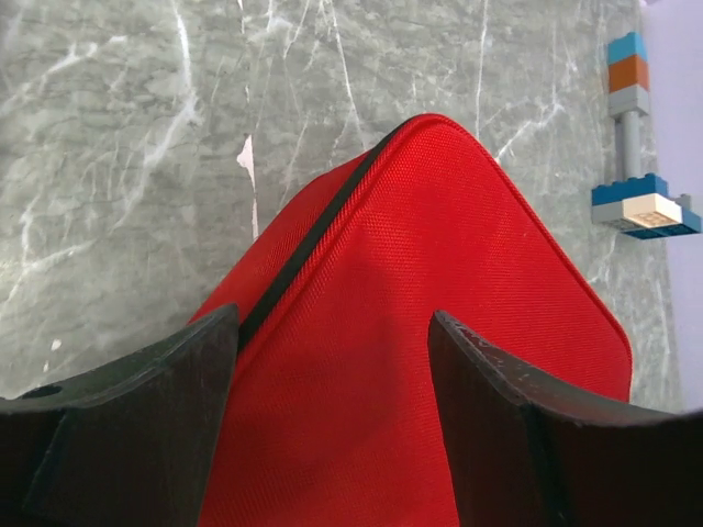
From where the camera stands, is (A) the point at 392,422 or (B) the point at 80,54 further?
(B) the point at 80,54

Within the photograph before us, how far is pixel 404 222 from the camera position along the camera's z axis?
0.19m

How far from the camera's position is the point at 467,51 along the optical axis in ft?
1.23

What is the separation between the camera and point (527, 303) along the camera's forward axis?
22.9cm

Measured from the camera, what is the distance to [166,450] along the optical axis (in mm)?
92

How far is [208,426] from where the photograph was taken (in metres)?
0.12

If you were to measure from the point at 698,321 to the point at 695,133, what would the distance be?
25.9 cm

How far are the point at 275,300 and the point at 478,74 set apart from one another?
324 mm

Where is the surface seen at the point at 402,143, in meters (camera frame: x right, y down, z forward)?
(0.023, -0.054, 0.189)

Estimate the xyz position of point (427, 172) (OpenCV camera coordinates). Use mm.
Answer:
(35, -42, 195)

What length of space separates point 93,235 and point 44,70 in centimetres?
7.9

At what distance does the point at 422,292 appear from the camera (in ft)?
0.64

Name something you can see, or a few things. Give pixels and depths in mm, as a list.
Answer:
- red lid [417,275]: 193 mm

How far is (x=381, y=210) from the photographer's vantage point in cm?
18.0

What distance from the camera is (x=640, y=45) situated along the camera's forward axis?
51.6 centimetres

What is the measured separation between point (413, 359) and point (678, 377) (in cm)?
58.7

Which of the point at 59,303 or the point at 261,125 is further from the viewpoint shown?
the point at 261,125

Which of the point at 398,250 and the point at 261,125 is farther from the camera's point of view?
the point at 261,125
